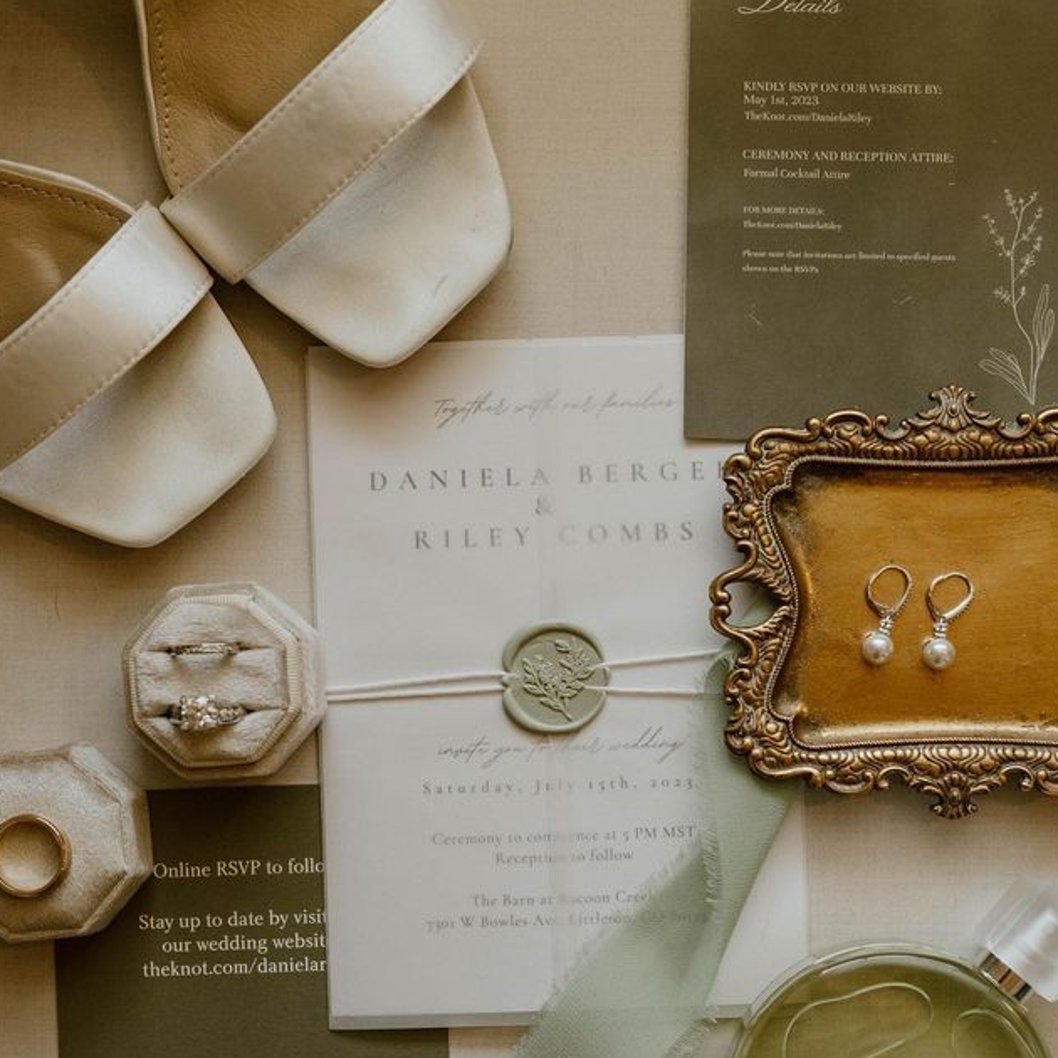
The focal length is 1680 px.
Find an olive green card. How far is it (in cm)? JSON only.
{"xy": [887, 168], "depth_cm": 43.8}
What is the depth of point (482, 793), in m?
0.444
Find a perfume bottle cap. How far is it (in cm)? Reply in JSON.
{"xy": [1043, 934], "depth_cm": 42.5}
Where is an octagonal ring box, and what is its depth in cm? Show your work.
Pixel: (227, 679)
Edges: (140, 628), (313, 731)
Span in pixels = sqrt((313 - 140)^2 + (731 - 628)^2) = 201 px
Real span: about 5.0 cm
Depth = focal length * real span / span in pixels = 1680 * 5.0 / 201 = 41.8 cm
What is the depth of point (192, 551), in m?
0.444
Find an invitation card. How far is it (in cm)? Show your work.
Pixel: (440, 630)
Edges: (511, 1018), (516, 343)
Span in pixels = sqrt((516 - 511)^2 + (1018 - 343)^2) = 675 px
Real span: about 17.7 cm
Depth = focal length * real span / span in pixels = 1680 * 17.7 / 675 = 44.1 cm
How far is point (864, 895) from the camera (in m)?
0.445
